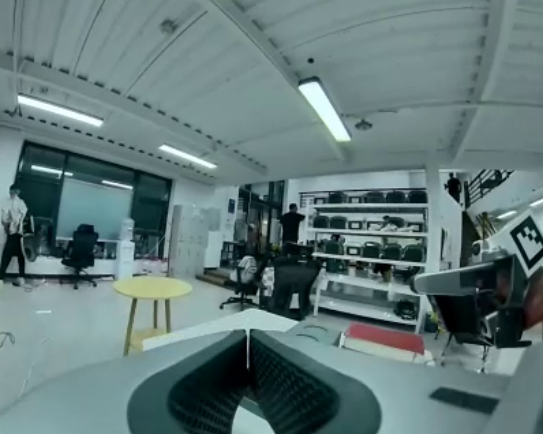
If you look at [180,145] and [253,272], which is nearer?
[253,272]

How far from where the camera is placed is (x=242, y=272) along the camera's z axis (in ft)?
9.758

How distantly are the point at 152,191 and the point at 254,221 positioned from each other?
2.819 metres

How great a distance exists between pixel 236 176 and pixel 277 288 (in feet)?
11.820

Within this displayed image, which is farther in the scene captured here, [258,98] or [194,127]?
[194,127]

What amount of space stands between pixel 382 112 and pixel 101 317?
14.540 feet

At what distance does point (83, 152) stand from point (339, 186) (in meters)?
6.518

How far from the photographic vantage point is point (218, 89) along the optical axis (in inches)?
88.88

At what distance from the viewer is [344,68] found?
1.832m

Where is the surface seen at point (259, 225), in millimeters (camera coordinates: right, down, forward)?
(-324, 254, 5854)

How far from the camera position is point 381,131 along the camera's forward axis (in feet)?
9.389

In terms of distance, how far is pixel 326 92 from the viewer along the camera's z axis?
5.859 ft

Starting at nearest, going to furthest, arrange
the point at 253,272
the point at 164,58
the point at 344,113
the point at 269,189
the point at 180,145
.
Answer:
the point at 164,58
the point at 344,113
the point at 253,272
the point at 180,145
the point at 269,189

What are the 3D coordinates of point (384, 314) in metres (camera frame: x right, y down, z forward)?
(1.769, 1.472, 2.840)

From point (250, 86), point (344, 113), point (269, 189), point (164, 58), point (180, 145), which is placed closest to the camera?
point (164, 58)

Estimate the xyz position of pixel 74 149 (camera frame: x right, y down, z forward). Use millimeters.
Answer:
(-3834, -1424, 2934)

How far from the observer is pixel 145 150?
4024mm

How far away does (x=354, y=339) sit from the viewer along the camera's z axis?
2.050 feet

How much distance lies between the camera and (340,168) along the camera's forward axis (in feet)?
12.840

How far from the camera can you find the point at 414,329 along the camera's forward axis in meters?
2.588

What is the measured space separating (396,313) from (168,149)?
14.765 feet

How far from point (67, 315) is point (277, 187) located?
18.442ft

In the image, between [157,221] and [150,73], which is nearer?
[150,73]
